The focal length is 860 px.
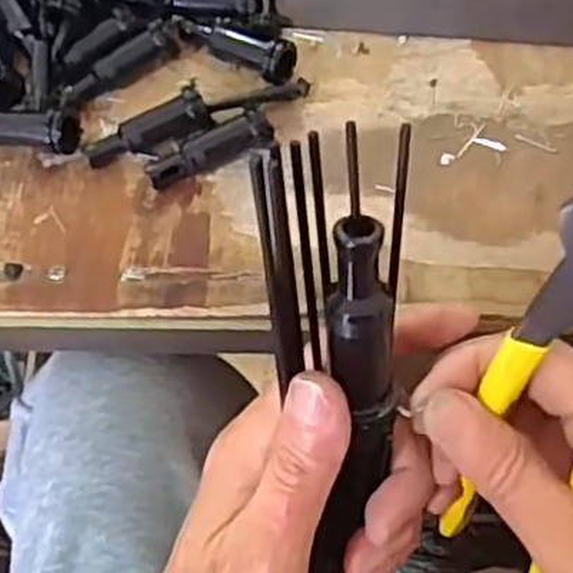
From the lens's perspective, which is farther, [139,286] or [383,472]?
[139,286]

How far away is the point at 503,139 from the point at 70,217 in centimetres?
22.4

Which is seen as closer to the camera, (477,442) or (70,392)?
(477,442)

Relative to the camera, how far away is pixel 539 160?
428 millimetres

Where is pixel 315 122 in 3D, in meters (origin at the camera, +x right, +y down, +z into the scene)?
(0.015, -0.087, 0.453)

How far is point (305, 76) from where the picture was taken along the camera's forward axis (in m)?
0.466

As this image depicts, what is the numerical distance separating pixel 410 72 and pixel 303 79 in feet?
0.192

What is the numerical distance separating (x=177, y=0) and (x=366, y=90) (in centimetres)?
11.4

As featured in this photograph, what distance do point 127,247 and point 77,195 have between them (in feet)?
0.140

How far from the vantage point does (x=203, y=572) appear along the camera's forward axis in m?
0.258

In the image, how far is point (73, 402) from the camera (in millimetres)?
470

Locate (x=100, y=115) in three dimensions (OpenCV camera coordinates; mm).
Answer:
(-99, -92, 470)

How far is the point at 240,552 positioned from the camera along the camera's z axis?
9.96 inches

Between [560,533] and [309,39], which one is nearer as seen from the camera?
[560,533]

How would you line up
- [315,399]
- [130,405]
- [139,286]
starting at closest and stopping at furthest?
[315,399]
[139,286]
[130,405]

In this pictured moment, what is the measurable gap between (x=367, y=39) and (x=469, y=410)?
27.3cm

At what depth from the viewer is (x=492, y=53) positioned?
17.96 inches

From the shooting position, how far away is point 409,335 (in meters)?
0.270

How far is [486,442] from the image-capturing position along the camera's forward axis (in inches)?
10.08

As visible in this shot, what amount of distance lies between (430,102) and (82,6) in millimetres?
192

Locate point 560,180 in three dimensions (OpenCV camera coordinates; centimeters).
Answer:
(13.7, -5.3, 41.9)

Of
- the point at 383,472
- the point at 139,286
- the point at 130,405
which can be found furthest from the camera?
the point at 130,405

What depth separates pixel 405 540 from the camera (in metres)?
0.285
